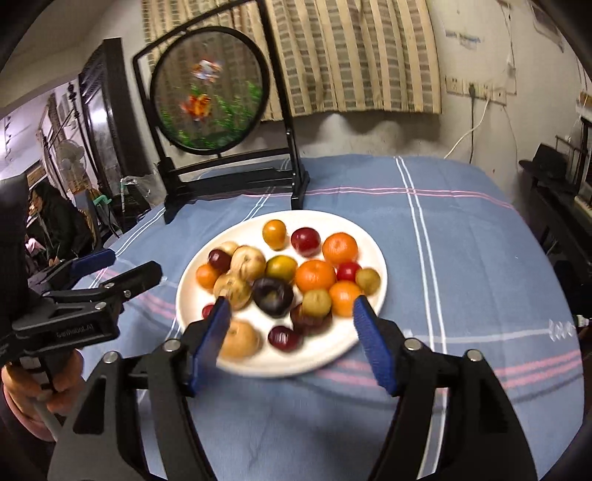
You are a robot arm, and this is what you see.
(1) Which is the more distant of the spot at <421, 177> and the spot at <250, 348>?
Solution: the spot at <421, 177>
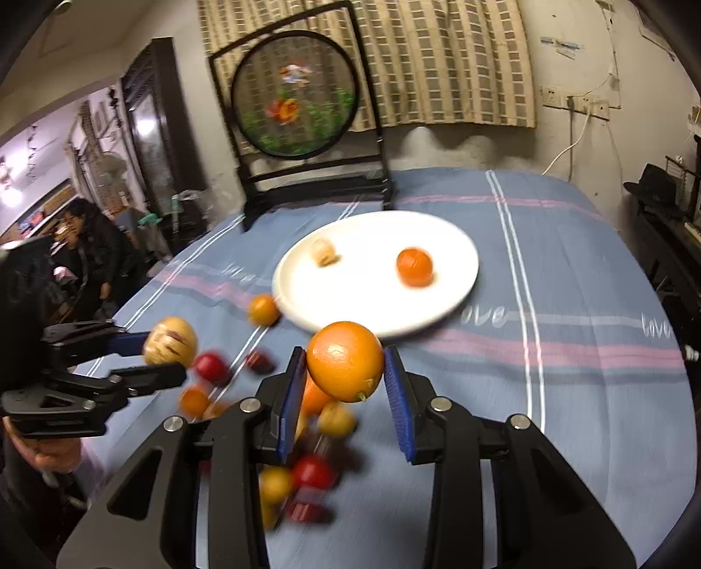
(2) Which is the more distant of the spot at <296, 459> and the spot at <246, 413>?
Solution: the spot at <296, 459>
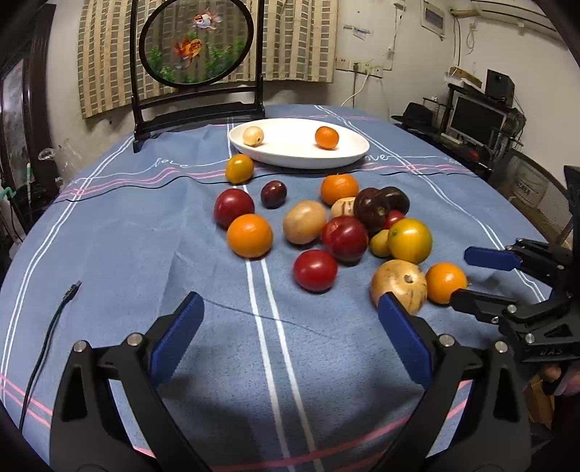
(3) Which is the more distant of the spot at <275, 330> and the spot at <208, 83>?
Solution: the spot at <208, 83>
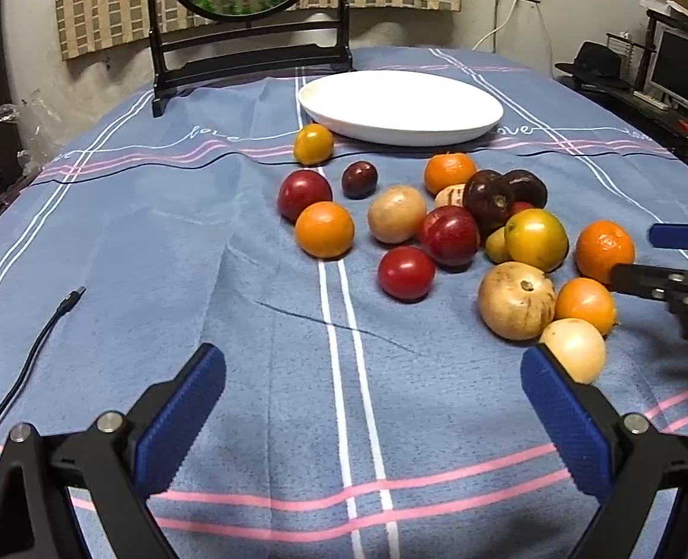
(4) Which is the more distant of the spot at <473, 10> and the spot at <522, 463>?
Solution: the spot at <473, 10>
